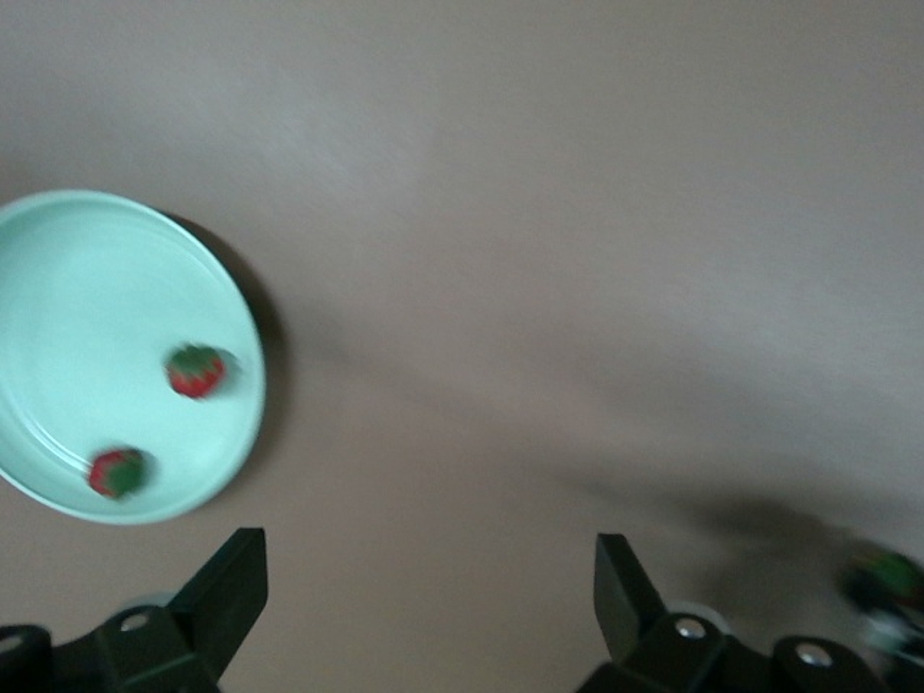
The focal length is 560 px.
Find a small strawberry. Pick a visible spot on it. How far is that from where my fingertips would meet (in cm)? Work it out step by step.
Where the fingertips would meet: at (431, 564), depth: about 16.4 cm
Small strawberry: at (194, 367), depth: about 32.0 cm
Forward = object depth - fingertip depth = 32.0 - 16.4 = 15.6 cm
Right of the fingertips: about -14.6 cm
Down from the fingertips: about -5.4 cm
Total distance = sqrt(forward^2 + right^2 + down^2) = sqrt(15.6^2 + (-14.6)^2 + (-5.4)^2) = 22.0 cm
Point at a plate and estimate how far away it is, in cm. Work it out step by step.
Pixel: (107, 285)
Edge pixels: (132, 202), (132, 523)
Size in the image = 523 - 202 = 321 px
Actual size: about 19.3 cm
Depth = focal length * actual size / size in the image = 560 * 19.3 / 321 = 33.7 cm
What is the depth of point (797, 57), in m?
0.301
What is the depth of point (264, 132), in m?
0.323
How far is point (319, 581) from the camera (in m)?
0.373
